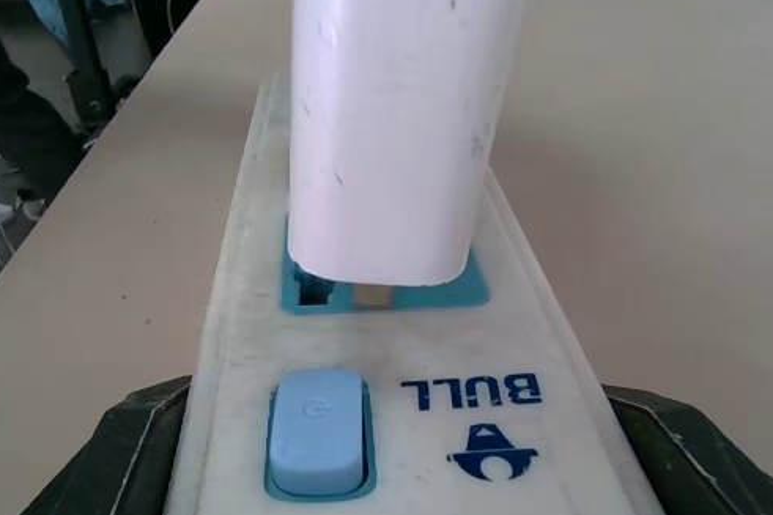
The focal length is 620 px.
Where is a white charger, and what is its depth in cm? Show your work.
Pixel: (395, 107)
Edge pixels: (292, 120), (496, 123)
Size in pixels = sqrt((496 - 292)**2 + (123 - 120)**2) = 204 px
Physical size ~ 2.3 cm
Depth = focal length * physical size / size in pixels = 620 * 2.3 / 204 = 7.0 cm
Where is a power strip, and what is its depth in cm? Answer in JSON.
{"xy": [408, 477], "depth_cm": 7.0}
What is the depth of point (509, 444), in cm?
7.3
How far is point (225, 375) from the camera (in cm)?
8.3
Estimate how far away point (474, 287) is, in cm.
9.5
